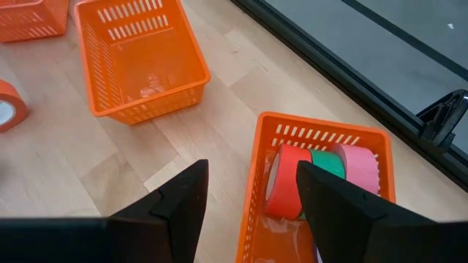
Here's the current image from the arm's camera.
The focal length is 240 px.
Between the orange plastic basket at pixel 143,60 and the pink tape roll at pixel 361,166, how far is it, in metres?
~0.271m
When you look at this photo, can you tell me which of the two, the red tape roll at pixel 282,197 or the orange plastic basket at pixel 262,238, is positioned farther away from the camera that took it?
the orange plastic basket
